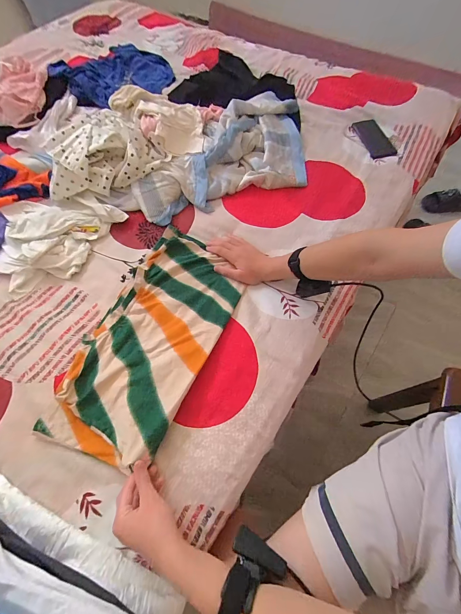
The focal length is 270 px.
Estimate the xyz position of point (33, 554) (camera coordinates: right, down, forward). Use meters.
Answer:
(-0.250, 0.314, 0.345)

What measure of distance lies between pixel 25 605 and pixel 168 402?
0.878 feet

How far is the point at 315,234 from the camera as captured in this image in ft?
2.229

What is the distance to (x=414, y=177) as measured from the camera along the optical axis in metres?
0.769

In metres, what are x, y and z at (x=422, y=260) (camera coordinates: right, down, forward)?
(0.269, -0.065, 0.381)

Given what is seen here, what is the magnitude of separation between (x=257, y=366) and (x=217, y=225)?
39.0 centimetres

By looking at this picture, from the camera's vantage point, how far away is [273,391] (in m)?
0.515

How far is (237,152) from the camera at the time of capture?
78.3cm

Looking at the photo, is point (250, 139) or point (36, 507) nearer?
point (36, 507)

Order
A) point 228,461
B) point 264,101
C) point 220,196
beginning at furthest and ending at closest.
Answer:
point 264,101
point 220,196
point 228,461

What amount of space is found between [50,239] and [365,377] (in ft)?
3.764

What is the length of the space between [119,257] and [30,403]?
0.357 meters

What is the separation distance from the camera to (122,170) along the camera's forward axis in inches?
28.34

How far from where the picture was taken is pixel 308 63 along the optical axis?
1.005 m

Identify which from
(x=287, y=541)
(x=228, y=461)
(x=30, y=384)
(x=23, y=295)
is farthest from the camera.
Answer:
(x=23, y=295)

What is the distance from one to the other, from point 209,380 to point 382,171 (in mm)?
752

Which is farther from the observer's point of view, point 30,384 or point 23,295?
point 23,295

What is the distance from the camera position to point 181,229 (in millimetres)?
757

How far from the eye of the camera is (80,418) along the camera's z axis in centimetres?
48.4

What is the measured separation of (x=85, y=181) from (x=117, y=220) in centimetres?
15.0

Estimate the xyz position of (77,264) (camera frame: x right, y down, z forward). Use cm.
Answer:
(-36.1, -9.9, 64.0)

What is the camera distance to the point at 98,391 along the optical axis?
1.638ft

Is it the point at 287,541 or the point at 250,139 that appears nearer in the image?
the point at 287,541
